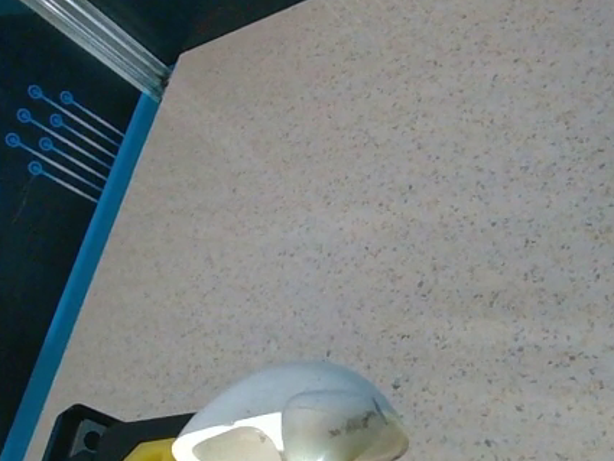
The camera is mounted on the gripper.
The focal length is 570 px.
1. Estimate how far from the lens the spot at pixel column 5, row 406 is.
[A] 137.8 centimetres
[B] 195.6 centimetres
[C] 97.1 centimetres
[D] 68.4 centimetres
D
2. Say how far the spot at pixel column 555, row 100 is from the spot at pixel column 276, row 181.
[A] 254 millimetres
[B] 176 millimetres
A
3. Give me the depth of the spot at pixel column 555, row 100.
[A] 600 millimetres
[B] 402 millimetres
B
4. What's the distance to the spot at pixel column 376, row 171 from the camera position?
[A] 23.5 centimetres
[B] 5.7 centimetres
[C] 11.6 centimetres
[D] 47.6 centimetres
D
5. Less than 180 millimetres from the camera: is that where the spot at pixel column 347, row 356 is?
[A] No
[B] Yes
A
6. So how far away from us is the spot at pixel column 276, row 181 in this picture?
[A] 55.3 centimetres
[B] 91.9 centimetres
A
